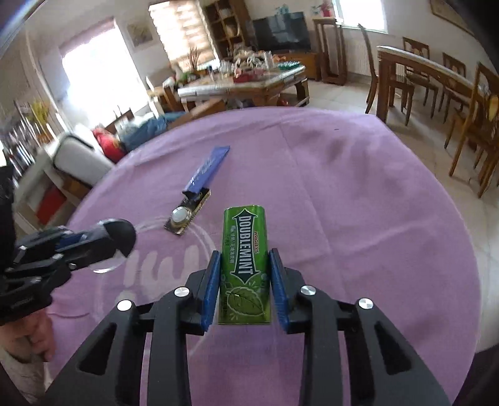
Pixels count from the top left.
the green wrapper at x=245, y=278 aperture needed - 0.026 m
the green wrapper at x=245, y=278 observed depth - 0.099 m
